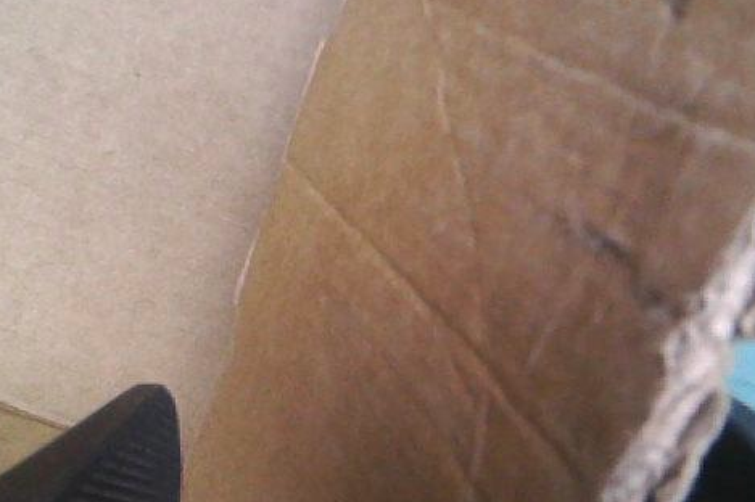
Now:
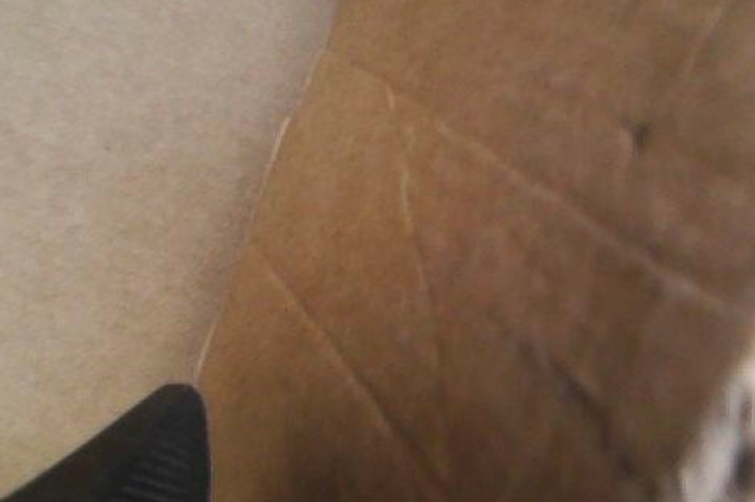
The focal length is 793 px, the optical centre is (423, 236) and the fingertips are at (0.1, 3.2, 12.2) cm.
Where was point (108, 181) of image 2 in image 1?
[139, 107]
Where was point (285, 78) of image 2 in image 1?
[312, 3]
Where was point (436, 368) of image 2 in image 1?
[473, 249]
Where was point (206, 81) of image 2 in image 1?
[233, 6]
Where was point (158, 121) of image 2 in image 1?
[187, 47]
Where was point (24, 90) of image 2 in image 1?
[54, 17]
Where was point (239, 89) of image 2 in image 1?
[265, 14]
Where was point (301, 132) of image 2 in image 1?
[337, 51]
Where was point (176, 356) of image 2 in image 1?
[211, 278]
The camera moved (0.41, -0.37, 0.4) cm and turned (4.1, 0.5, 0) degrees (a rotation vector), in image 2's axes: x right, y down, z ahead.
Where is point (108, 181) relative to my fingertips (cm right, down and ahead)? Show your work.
Same point in image 1: (139, 107)
Lens distortion: small
Without the rotation = (139, 107) rotated by (-4.1, -0.5, 0) degrees = (134, 164)
Shift in x = 134 - 108 = 26 px
Pixels from centre = 134 - 423 = -289 px
Depth = (focal length * move right - pixels from centre * move ahead) / shift = (793 * 0.41 - (-289) * 0.4) / 26 = (325.13 - (-115.6)) / 26 = 440.73 / 26 = 17.0 cm
Right of the camera = (x - centre x) * depth / focal length = (108 - 423) * 17.0 / 793 = -6.8 cm
Down from the camera = (y - centre y) * depth / focal length = (181 - 236) * 17.0 / 793 = -1.2 cm
From the fingertips = (right, down, depth) - fingertips = (-6.8, -1.2, 17.0) - (0.1, 3.2, 12.2) = (-6.9, -4.4, 4.8) cm
Would closing now pinch that exact spot? no
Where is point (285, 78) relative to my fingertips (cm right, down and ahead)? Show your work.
Same point in image 1: (312, 3)
Lens distortion: small
Without the rotation = (312, 3) rotated by (-4.1, -0.5, 0) degrees = (307, 63)
Shift in x = 307 - 285 = 22 px
Pixels from centre = 307 - 423 = -116 px
Depth = (focal length * move right - pixels from centre * move ahead) / shift = (793 * 0.41 - (-116) * 0.4) / 22 = (325.13 - (-46.4)) / 22 = 371.53 / 22 = 16.9 cm
Right of the camera = (x - centre x) * depth / focal length = (285 - 423) * 16.9 / 793 = -2.9 cm
Down from the camera = (y - centre y) * depth / focal length = (78 - 236) * 16.9 / 793 = -3.4 cm
From the fingertips = (right, down, depth) - fingertips = (-2.9, -3.4, 16.9) - (0.1, 3.2, 12.2) = (-3.0, -6.6, 4.7) cm
Would closing now pinch that exact spot? no
